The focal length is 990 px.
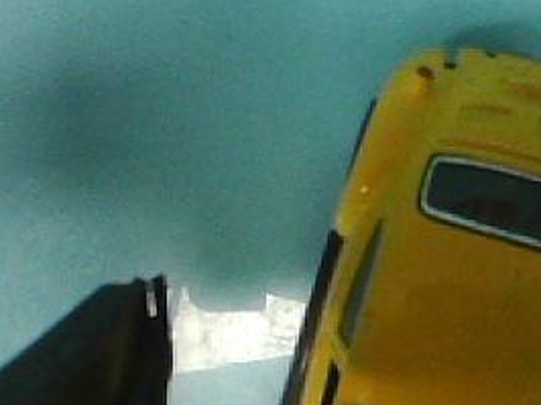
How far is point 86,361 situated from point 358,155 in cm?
7.1

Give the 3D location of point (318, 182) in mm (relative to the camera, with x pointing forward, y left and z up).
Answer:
(181, -9, 4)

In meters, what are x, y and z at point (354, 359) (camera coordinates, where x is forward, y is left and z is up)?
(0.143, -0.012, -0.022)

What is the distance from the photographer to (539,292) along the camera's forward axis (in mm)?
140

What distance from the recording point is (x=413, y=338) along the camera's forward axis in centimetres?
14.2

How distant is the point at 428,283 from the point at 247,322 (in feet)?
0.176

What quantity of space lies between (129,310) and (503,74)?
7.6 centimetres

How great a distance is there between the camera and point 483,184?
14.3 centimetres

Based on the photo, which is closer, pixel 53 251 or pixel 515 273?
pixel 515 273

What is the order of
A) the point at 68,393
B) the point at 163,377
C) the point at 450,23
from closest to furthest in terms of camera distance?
the point at 68,393 < the point at 163,377 < the point at 450,23

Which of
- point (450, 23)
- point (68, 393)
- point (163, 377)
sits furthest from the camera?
point (450, 23)

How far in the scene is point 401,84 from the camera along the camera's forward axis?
0.520 ft

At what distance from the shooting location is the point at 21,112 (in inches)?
7.27

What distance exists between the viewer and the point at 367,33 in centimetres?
17.6

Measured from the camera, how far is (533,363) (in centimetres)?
14.0

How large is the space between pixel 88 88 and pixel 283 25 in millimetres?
37

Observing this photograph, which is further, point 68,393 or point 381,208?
point 381,208

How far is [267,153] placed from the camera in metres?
0.181

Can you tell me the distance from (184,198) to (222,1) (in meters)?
0.036

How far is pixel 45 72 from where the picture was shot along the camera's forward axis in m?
0.183

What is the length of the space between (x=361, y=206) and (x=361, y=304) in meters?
0.016

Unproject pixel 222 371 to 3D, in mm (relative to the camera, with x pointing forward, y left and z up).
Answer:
(189, 8, -31)
